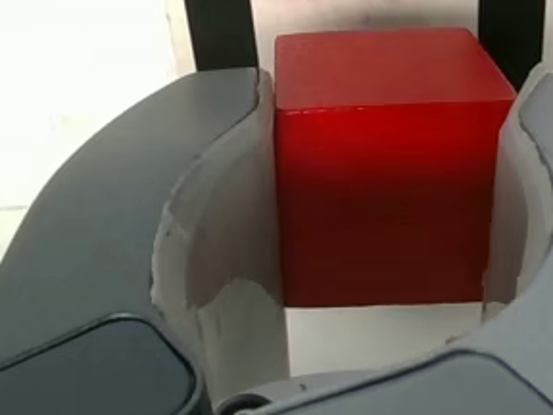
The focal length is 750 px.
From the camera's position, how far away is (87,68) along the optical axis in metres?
0.213

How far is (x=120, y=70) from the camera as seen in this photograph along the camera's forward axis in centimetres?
21.4

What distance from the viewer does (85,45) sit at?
210 mm

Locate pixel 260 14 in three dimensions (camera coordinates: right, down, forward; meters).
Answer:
(-0.004, -0.053, 0.203)

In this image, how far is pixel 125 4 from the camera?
0.664ft

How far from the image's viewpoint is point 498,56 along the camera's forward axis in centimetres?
20.9

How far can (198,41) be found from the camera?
8.19 inches

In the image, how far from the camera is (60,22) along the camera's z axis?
20.6 centimetres

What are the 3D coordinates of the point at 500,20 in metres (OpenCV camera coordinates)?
(0.062, -0.051, 0.203)

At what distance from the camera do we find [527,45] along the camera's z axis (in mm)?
206

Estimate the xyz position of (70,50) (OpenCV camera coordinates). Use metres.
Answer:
(-0.059, -0.045, 0.210)

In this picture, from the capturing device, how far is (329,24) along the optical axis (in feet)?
0.670
